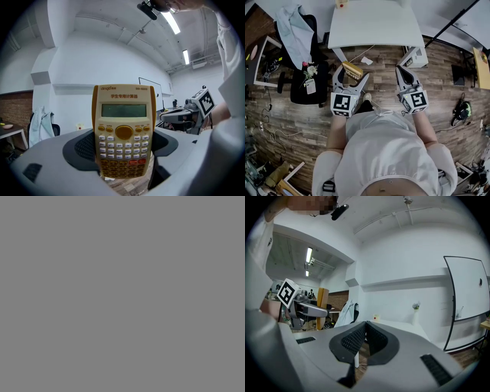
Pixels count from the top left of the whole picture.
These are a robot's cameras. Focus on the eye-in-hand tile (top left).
Q: Which is nearest the camera out of pixel (119, 64) and pixel (149, 76)?
A: Pixel (119, 64).
Q: Depth of pixel (101, 126) from the viewer? Answer in cm.
A: Around 7 cm.
Q: how far away is pixel (173, 81) from pixel (119, 64)
Answer in cm.
A: Around 438 cm.
Q: From pixel (131, 75), how far is pixel (143, 103)? Answer in cm.
A: Around 149 cm.
Q: From the camera's viewpoint, is pixel (143, 103) closer in than pixel (131, 75)? Return a boolean.
A: True
Q: How far off is pixel (111, 100) from whoever took this picture? Answer in cm.
A: Around 7 cm.
